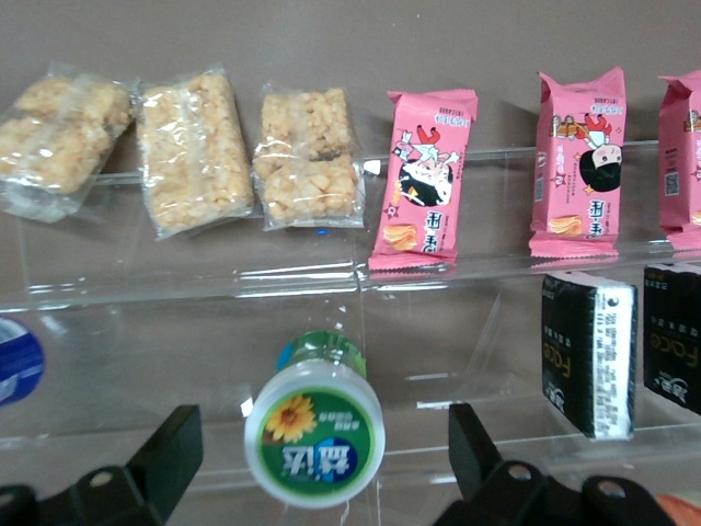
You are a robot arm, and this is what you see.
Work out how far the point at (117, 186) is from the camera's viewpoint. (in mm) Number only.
315
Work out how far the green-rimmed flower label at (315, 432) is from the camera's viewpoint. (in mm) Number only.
163
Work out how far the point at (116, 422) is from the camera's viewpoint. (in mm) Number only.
324
